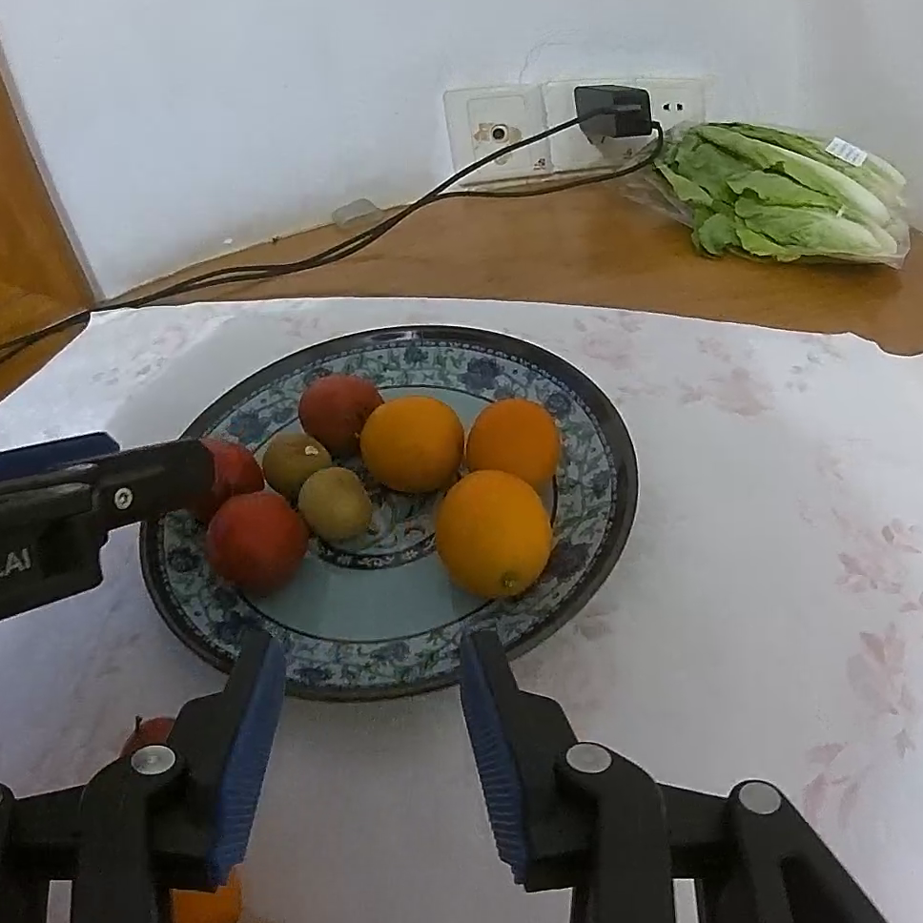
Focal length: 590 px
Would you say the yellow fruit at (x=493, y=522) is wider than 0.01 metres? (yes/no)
yes
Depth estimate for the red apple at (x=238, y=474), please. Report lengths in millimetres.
The red apple at (x=238, y=474) lies at roughly 196 millimetres from the camera.
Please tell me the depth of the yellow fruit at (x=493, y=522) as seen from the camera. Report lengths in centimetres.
The yellow fruit at (x=493, y=522) lies at roughly 15.8 centimetres from the camera.
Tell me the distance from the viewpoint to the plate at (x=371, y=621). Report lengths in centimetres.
The distance between the lens and the plate at (x=371, y=621) is 17.6 centimetres.
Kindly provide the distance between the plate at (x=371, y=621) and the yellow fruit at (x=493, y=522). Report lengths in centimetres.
The straight-line distance between the plate at (x=371, y=621) and the yellow fruit at (x=493, y=522) is 4.9 centimetres.
